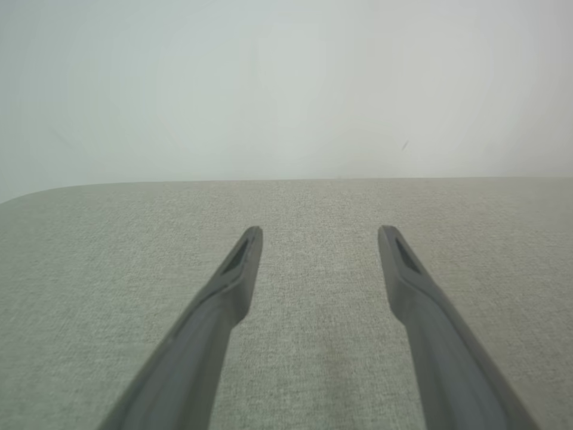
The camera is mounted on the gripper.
The point at (554, 160) is how far from the camera? Report lengths in cm. Just the number. 54.8
Estimate the camera's range to the point at (367, 27). Report lengths in cm. Just the number. 42.6
What's the 3D distance the point at (530, 117) to the point at (367, 27)? Report lengths in cm. Just the number. 36.8
How far off is the point at (261, 295) from whoever took this picture? Report lengths in cm. Just the number. 20.0
